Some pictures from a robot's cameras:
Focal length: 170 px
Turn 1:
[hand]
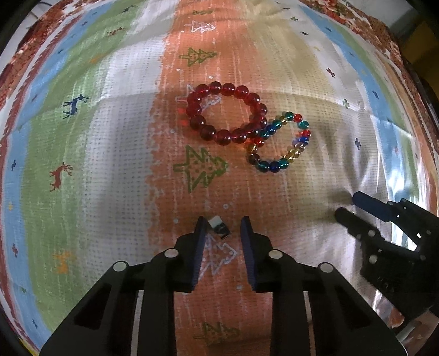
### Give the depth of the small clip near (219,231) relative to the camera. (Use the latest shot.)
0.123m

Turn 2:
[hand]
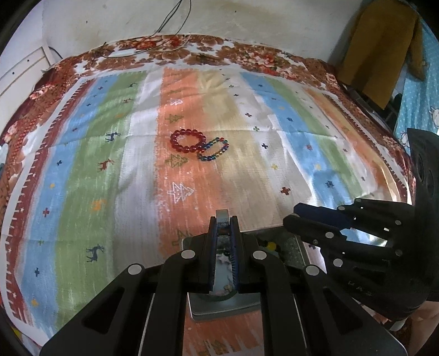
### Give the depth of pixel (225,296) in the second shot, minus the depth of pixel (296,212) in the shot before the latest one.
0.051m

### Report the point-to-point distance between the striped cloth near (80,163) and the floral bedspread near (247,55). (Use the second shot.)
0.917m

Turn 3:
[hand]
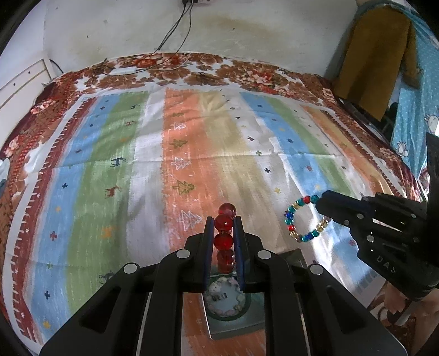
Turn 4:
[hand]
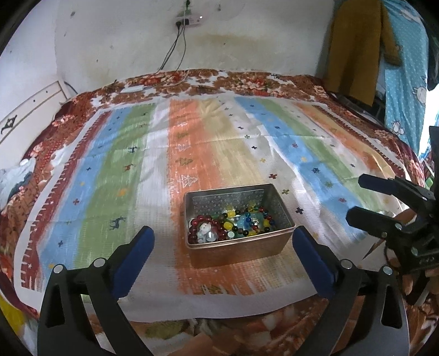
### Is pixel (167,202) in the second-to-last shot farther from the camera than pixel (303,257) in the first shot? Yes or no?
yes

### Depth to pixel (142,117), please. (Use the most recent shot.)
0.594m

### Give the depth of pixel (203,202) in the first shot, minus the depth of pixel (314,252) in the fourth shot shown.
0.051m

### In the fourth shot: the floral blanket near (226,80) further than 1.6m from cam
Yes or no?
no

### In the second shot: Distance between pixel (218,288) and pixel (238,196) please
0.151m

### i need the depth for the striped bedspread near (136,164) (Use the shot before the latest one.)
0.334m

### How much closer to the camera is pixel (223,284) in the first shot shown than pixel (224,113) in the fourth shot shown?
0.512m

